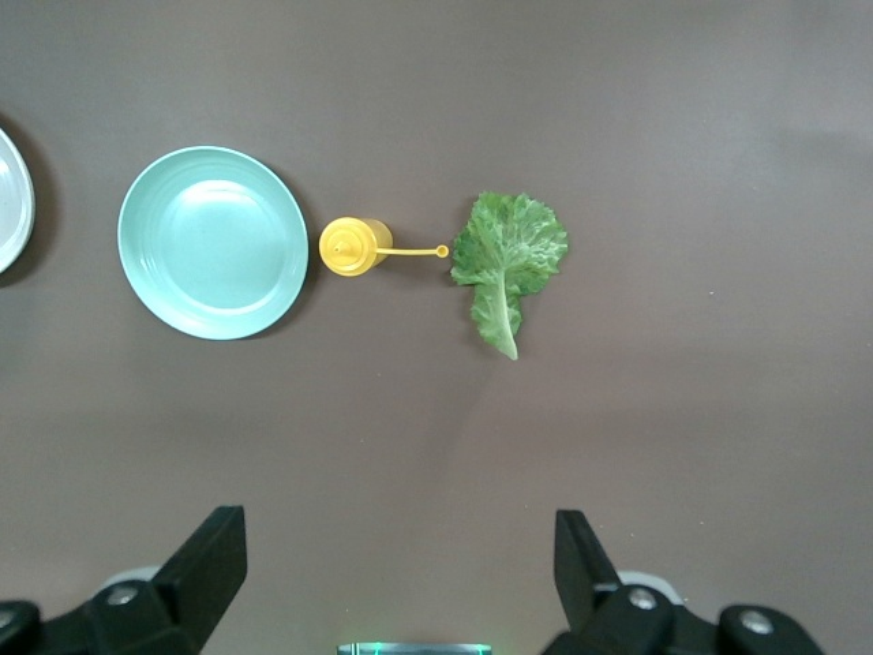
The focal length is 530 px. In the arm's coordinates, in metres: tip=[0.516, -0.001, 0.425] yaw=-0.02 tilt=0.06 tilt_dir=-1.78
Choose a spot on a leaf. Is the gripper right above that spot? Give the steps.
Leaf: pixel (510, 246)
Spot straight below the gripper: (430, 317)
Offset right in the picture: about 0.085 m
Offset up in the picture: about 0.077 m
Picture right, in the arm's axes = (cos(yaw), sin(yaw)) = (cos(-0.02), sin(-0.02)) = (1.000, -0.020)
Picture up, in the arm's axes = (-sin(yaw), cos(yaw)) = (0.020, 1.000)
Move = offset right * picture right + offset up * picture up = 0.085 * (1.000, -0.020) + 0.077 * (0.020, 1.000) = (0.087, 0.075) m
New position = tip + move = (0.516, -0.001) + (0.087, 0.075) = (0.603, 0.074) m
Distance to move = sqrt(0.087^2 + 0.075^2) = 0.115 m
Lined up (within 0.02 m)? 0.115 >= 0.02, so no
